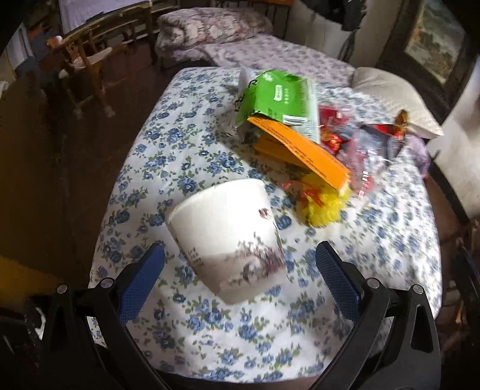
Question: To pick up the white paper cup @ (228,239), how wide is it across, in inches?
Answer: 3.0 in

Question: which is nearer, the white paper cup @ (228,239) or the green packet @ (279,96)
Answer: the white paper cup

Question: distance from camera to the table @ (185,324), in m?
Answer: 0.125 m

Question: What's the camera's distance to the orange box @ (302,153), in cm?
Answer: 14.9 cm

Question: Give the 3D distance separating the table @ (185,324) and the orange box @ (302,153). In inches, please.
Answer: 7.1 in

